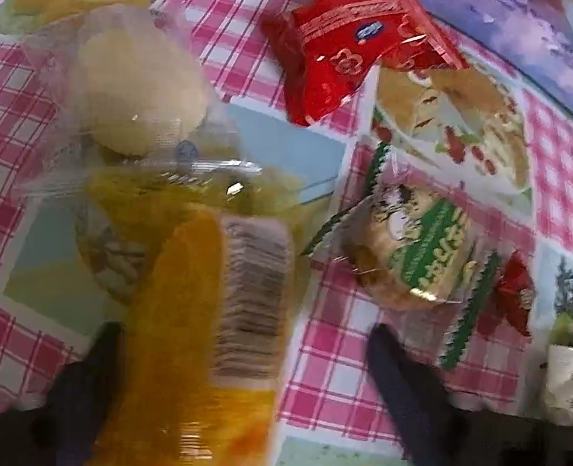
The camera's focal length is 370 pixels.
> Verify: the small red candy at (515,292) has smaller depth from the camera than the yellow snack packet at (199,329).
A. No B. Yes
A.
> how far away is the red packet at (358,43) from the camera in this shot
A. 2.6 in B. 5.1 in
B.
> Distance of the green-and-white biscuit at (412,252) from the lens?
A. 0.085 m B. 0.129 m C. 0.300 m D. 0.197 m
B.
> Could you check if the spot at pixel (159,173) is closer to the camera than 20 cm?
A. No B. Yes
B.
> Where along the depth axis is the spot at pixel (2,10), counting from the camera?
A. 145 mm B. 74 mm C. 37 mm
A.
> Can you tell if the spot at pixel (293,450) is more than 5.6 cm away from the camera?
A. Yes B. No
A.
